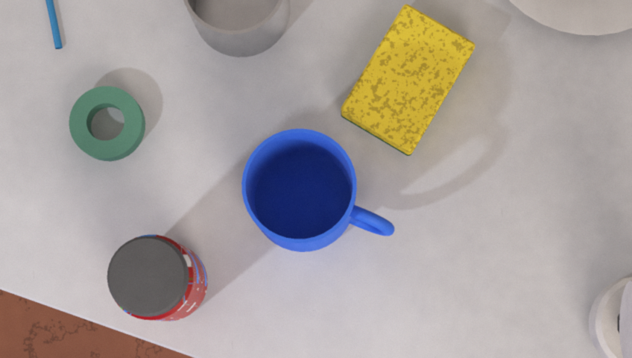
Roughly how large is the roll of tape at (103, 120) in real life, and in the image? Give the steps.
Physical span ≈ 6.4 cm
Edge pixels: (80, 96), (133, 150)
Span in the image = √((133 − 80)² + (150 − 96)²) = 76 px
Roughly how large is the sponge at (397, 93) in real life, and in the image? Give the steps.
Physical span ≈ 11.0 cm
Edge pixels: (373, 135), (440, 23)
Span in the image = √((440 − 373)² + (135 − 23)²) = 131 px
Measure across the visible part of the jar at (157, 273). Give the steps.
Physical span ≈ 6.5 cm
Edge pixels: (153, 320), (161, 235)
Span in the image = √((161 − 153)² + (320 − 235)²) = 85 px
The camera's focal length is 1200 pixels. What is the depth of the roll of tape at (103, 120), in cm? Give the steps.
Distance from the camera = focal length × physical span ÷ span in the image = 1200 × 6.4 ÷ 76 = 101.1 cm
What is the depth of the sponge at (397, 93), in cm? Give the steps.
Distance from the camera = focal length × physical span ÷ span in the image = 1200 × 11.0 ÷ 131 = 100.8 cm
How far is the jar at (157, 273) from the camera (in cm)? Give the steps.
Distance from the camera = focal length × physical span ÷ span in the image = 1200 × 6.5 ÷ 85 = 91.8 cm
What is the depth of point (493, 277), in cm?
100.3
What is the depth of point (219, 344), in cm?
100.0
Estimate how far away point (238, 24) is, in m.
1.030
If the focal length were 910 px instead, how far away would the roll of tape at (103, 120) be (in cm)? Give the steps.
Distance from the camera = focal length × physical span ÷ span in the image = 910 × 6.4 ÷ 76 = 76.6 cm
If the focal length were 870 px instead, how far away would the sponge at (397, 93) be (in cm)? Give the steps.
Distance from the camera = focal length × physical span ÷ span in the image = 870 × 11.0 ÷ 131 = 73.1 cm
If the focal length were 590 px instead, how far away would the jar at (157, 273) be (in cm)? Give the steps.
Distance from the camera = focal length × physical span ÷ span in the image = 590 × 6.5 ÷ 85 = 45.1 cm
